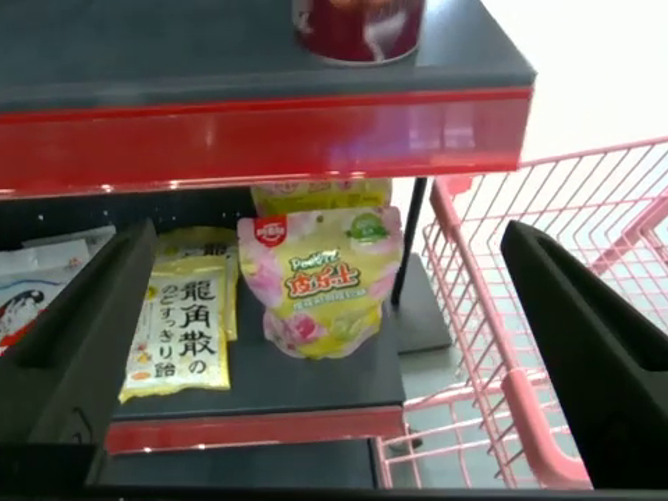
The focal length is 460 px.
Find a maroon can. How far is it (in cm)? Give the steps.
Pixel: (356, 28)
Edges: (298, 32), (419, 32)
Size in the image = 419 - 298 = 121 px
True size ≈ 5.7 cm
Depth = focal length * true size / size in the image = 460 * 5.7 / 121 = 21.7 cm
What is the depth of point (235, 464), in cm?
86.0
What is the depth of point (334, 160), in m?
0.217
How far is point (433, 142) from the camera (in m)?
0.216
